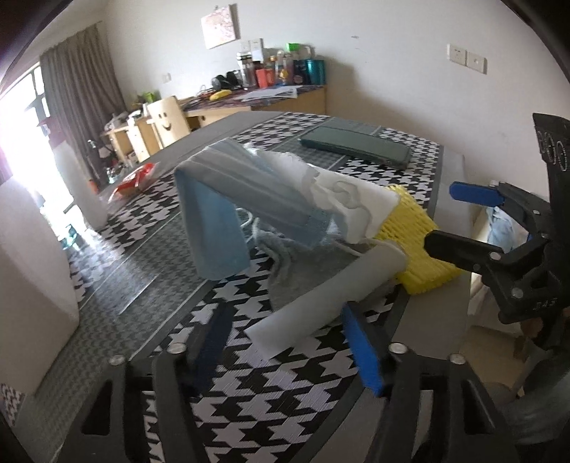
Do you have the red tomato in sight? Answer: No
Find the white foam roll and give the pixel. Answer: (x=331, y=296)
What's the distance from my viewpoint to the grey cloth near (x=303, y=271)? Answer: 5.8 inches
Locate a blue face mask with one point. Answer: (x=228, y=210)
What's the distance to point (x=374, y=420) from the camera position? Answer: 3.4 inches
